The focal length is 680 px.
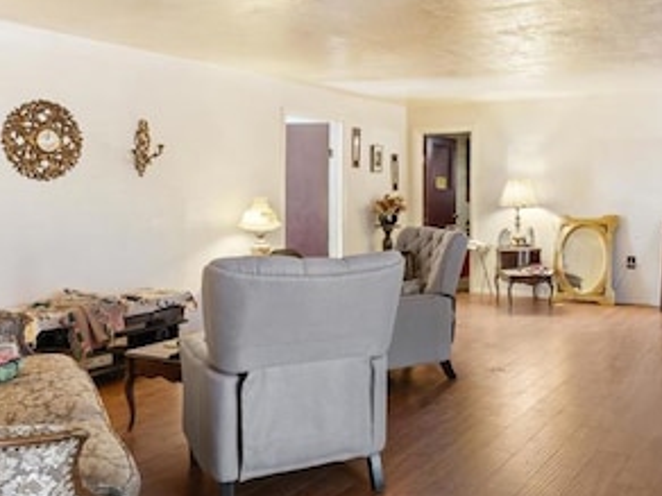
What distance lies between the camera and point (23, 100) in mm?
4728

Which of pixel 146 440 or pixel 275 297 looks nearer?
pixel 275 297

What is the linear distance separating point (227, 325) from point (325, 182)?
4978mm

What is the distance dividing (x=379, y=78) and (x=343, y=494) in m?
4.30

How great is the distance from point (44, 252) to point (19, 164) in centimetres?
60

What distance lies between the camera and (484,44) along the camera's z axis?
4639mm

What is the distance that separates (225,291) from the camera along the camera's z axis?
2.63 meters

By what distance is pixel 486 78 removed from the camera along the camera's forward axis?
20.0ft

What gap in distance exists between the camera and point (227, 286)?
2.62 m

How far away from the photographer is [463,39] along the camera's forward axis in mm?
4521

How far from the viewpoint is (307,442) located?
2.91 meters

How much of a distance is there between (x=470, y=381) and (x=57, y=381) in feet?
8.21

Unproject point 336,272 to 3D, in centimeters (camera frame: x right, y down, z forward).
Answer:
(4, 9, 272)

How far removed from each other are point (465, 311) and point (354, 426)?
4444 mm

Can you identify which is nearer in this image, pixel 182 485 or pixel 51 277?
pixel 182 485

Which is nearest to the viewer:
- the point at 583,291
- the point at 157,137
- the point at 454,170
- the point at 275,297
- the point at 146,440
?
the point at 275,297

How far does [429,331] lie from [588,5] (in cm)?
226

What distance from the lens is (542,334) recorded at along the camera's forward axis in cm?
592

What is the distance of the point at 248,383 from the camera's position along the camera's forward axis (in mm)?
2789

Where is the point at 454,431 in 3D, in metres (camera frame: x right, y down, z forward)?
(0.68, 0.97, 3.63)

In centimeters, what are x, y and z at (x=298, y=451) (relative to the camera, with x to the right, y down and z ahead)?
(-11, 82, 291)

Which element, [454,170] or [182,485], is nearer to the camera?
[182,485]

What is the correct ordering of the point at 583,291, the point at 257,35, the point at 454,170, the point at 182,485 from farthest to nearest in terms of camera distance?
the point at 454,170
the point at 583,291
the point at 257,35
the point at 182,485
